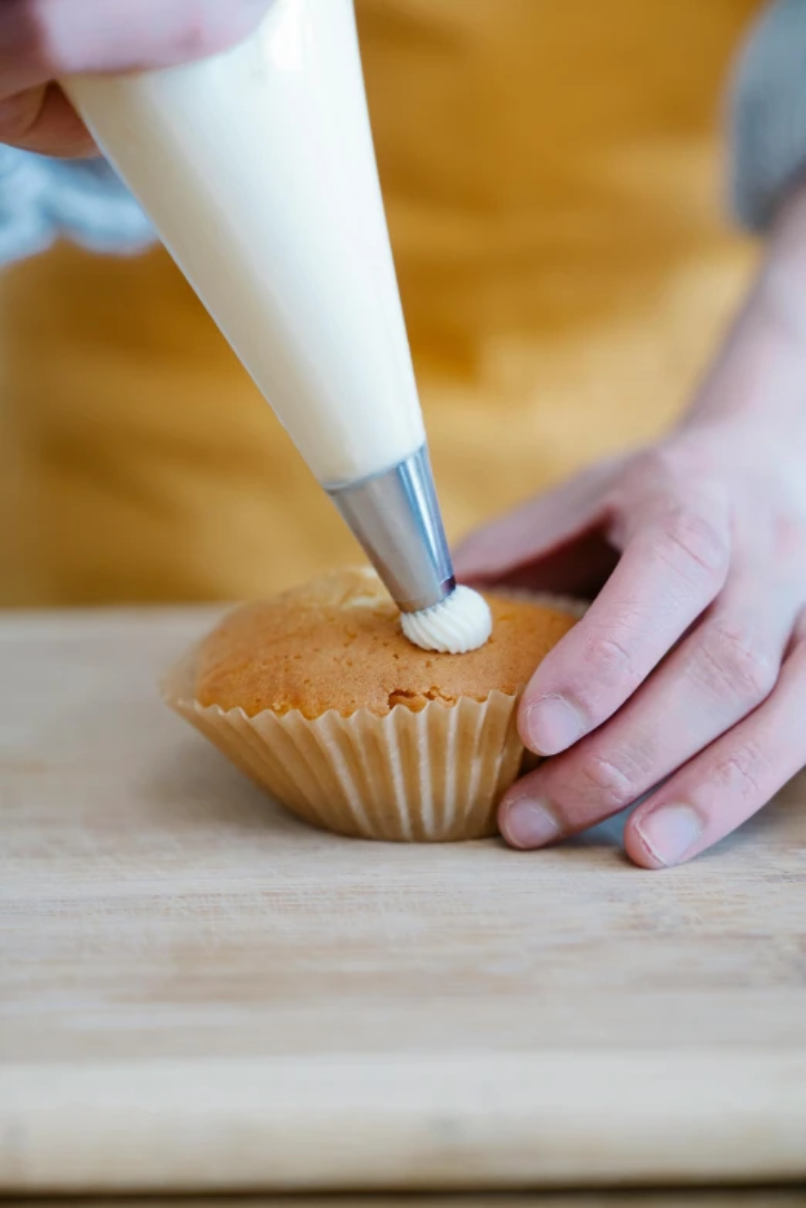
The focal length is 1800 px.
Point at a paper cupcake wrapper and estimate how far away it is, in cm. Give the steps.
Pixel: (372, 762)
Edge pixels: (169, 704), (511, 781)
Size in the image = √((511 - 169)² + (781 - 704)²) = 351 px
Physical size ≈ 6.4 cm
Distance from the camera = focal length · physical size / size in the image = 1800 · 6.4 / 351 = 32.8 cm
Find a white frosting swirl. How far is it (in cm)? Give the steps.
Pixel: (451, 624)
Edge pixels: (405, 633), (491, 616)
Size in the image = √((491 - 405)² + (633 - 616)²) = 88 px
Physical size ≈ 1.6 cm
Distance from the camera = focal length · physical size / size in the image = 1800 · 1.6 / 88 = 32.7 cm
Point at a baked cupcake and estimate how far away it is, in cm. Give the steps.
Pixel: (366, 708)
Edge pixels: (165, 684), (514, 727)
Size in the image = √((514 - 165)² + (727 - 684)²) = 352 px
Physical size ≈ 6.4 cm
Distance from the camera = focal length · physical size / size in the image = 1800 · 6.4 / 352 = 32.7 cm
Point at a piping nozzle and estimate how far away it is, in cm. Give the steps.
Pixel: (400, 531)
Edge pixels: (380, 471), (430, 607)
Size in the image = √((430 - 380)² + (607 - 471)²) = 145 px
Physical size ≈ 2.5 cm
Distance from the camera = focal length · physical size / size in the image = 1800 · 2.5 / 145 = 31.0 cm
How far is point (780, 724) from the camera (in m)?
0.327
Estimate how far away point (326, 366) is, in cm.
28.4
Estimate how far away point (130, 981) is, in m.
0.284
